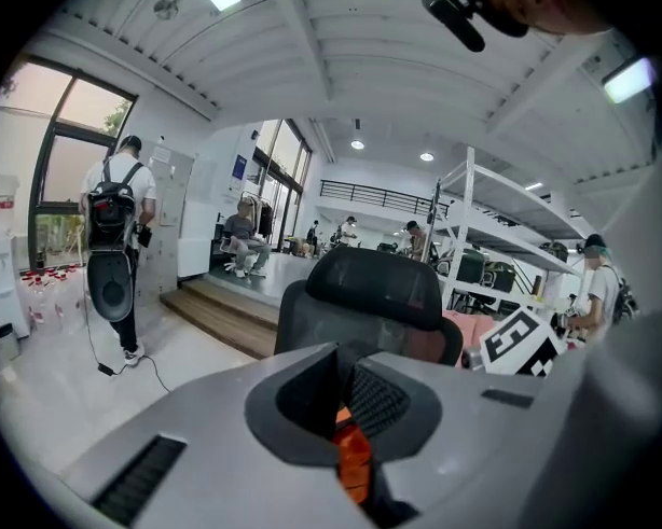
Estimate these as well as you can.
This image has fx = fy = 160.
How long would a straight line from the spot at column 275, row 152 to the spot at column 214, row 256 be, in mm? approx. 3510 millimeters
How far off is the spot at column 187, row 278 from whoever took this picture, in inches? approx. 77.7 inches
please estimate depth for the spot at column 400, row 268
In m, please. approx. 0.400 meters
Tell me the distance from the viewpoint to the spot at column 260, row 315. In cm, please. approx. 167.8 centimeters
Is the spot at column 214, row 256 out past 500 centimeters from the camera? no
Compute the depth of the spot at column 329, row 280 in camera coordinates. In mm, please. approx. 426 millimeters
